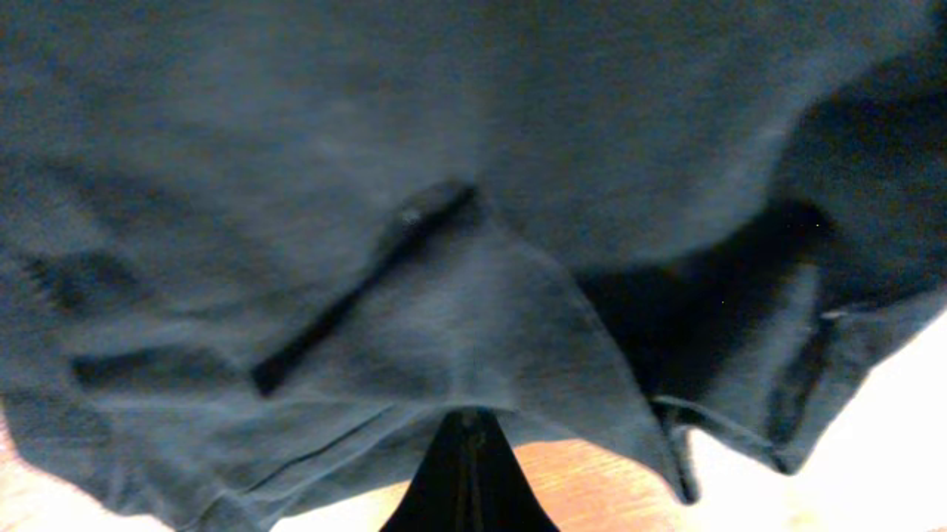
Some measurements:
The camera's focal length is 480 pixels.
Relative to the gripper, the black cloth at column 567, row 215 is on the right.
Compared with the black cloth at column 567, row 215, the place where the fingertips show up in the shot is lower.
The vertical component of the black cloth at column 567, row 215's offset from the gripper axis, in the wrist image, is 42 mm up.
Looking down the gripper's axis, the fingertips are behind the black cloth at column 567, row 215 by 11 mm.
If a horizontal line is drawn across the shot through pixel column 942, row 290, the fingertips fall below it.
